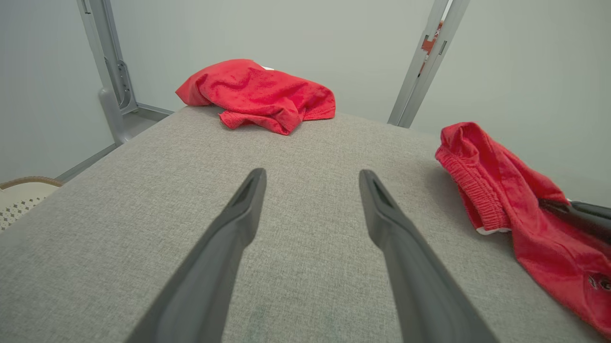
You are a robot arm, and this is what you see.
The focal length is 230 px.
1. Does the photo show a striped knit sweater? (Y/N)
N
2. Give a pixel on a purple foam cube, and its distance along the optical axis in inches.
I'd need a view that shows the purple foam cube, and this one doesn't.
3. Can you see a grey frame post? (Y/N)
Y
